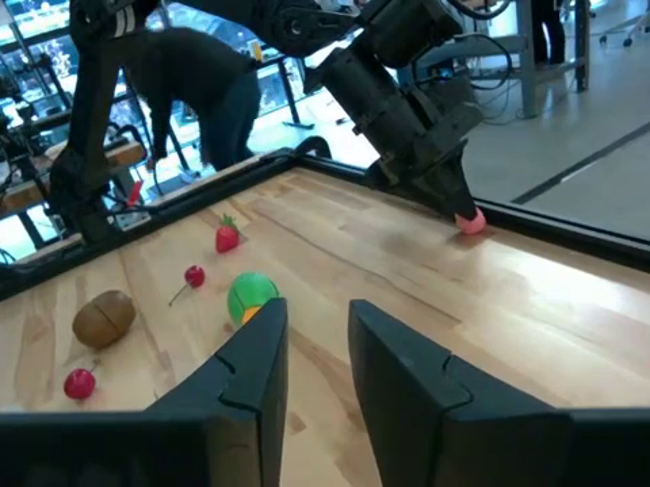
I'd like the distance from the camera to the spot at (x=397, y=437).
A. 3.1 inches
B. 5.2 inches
A.
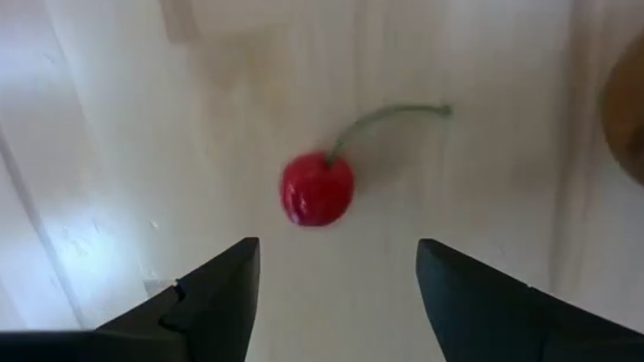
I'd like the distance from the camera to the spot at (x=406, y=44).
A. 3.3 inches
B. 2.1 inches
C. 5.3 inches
C.
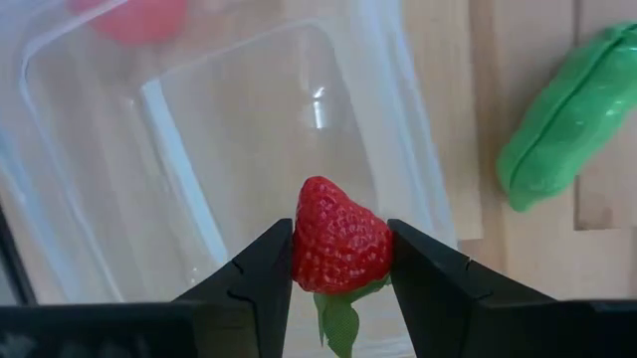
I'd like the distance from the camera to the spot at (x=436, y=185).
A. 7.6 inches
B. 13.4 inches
A.
